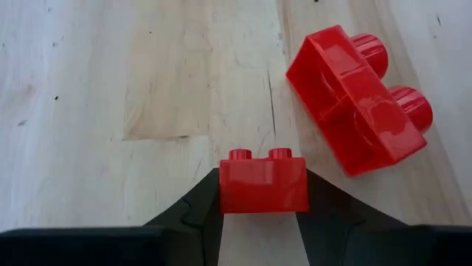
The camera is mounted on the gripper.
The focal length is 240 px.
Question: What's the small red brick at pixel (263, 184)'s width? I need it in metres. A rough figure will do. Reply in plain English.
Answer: A grasp on the small red brick at pixel (263, 184) requires a jaw opening of about 0.02 m.

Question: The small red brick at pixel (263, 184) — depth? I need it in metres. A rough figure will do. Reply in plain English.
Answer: As far as I can tell, the small red brick at pixel (263, 184) is 0.08 m from the camera.

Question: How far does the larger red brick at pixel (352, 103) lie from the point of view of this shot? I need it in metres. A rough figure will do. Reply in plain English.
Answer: Relative to the camera, the larger red brick at pixel (352, 103) sits at a depth of 0.10 m.

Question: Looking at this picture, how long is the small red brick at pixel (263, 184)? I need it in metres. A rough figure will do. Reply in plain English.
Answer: From one end to the other, the small red brick at pixel (263, 184) is roughly 0.03 m.

